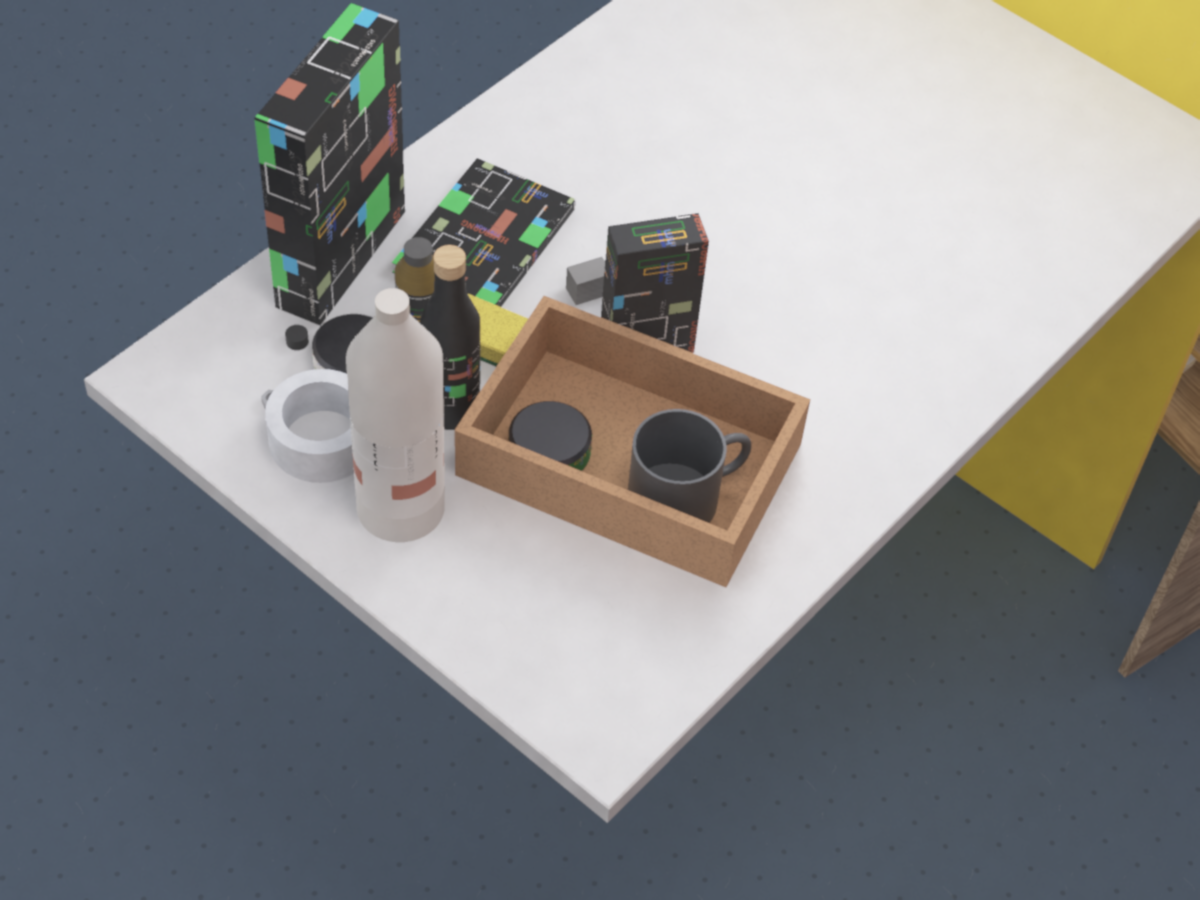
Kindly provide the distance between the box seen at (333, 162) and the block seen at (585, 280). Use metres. About 0.31 m.
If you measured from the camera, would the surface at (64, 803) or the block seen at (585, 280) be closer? The block seen at (585, 280).
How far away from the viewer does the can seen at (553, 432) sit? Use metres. About 2.10 m.
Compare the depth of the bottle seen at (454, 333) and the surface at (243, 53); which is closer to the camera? The bottle seen at (454, 333).
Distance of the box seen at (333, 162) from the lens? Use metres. About 2.09 m.
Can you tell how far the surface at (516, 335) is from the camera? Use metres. About 2.19 m.
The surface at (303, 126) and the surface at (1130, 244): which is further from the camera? The surface at (1130, 244).
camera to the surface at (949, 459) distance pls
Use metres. About 2.16 m.
